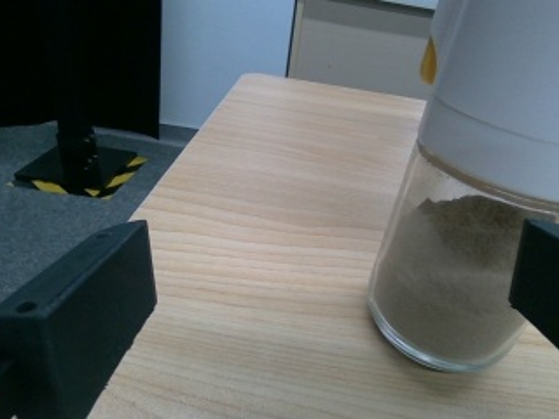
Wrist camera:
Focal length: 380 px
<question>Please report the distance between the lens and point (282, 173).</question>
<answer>Roughly 27.2 centimeters.</answer>
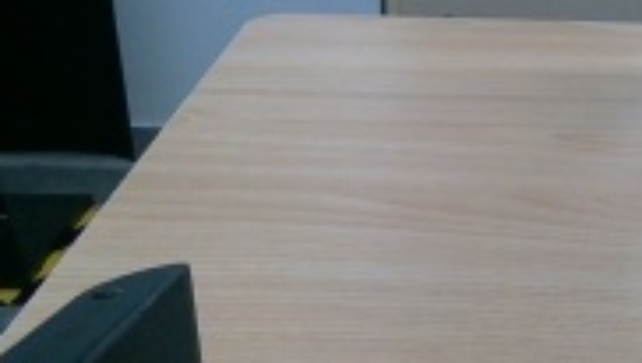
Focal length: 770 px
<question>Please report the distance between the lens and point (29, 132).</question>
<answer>Roughly 138.5 centimeters.</answer>
